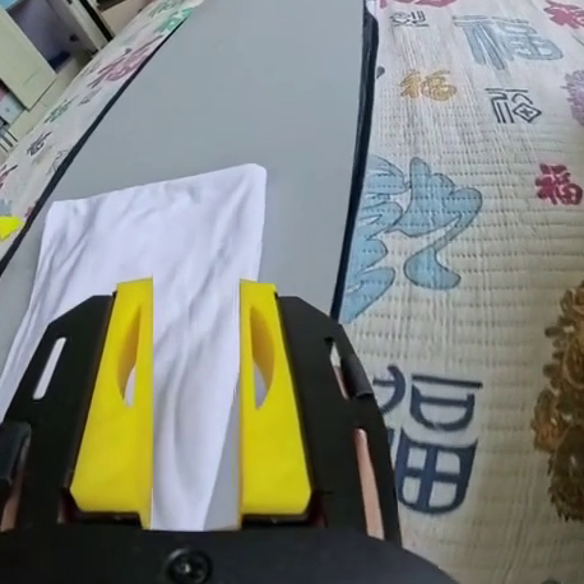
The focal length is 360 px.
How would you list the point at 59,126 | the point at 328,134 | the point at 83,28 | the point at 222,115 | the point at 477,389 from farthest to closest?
the point at 83,28, the point at 59,126, the point at 222,115, the point at 328,134, the point at 477,389

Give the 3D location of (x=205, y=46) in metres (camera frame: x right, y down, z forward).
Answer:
(-0.147, -0.497, 0.615)

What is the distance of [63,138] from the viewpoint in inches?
25.19

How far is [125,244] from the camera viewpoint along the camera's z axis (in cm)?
36.7

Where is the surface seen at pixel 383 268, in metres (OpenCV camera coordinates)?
(0.078, -0.020, 0.306)

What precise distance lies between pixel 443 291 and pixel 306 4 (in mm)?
656

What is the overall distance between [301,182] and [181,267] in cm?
14.6

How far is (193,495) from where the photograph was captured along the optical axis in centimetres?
23.2

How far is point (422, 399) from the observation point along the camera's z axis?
248 millimetres

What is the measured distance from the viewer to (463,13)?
482mm

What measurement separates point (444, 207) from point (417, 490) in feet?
0.77

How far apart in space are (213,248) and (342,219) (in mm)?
123

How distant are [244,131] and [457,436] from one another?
1.274 ft

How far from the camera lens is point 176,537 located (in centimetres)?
4.6

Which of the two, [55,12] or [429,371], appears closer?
[429,371]

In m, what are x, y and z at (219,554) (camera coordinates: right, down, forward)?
(-0.009, 0.040, 0.046)

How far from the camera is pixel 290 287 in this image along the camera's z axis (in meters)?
0.30

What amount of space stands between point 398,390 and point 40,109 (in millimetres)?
3138

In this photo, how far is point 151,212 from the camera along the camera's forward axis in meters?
0.38

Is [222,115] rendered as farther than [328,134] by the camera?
Yes

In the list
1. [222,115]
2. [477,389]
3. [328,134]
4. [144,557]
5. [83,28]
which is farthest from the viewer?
[83,28]

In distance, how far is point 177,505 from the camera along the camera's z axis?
0.23 metres

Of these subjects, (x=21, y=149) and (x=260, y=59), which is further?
(x=21, y=149)
